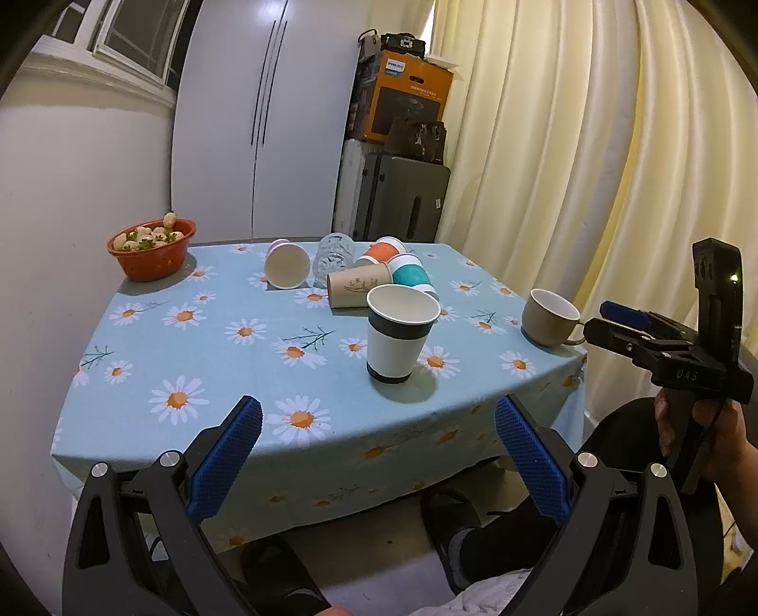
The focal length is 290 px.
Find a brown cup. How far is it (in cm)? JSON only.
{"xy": [348, 287], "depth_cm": 40.6}
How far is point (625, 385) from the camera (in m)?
0.741
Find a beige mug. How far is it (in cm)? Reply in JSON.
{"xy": [548, 317], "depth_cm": 40.7}
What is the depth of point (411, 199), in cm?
134.4
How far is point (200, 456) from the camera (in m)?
0.069
